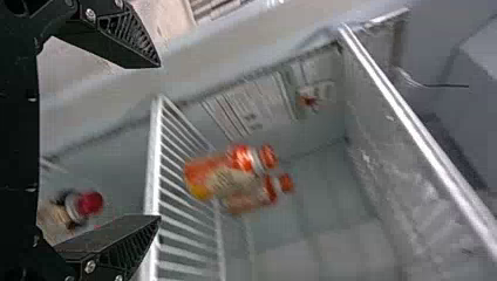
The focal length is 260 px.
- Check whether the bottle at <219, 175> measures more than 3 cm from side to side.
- Yes
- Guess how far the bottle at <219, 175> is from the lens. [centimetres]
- ~35.0 cm
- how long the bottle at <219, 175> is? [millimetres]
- ~130 mm
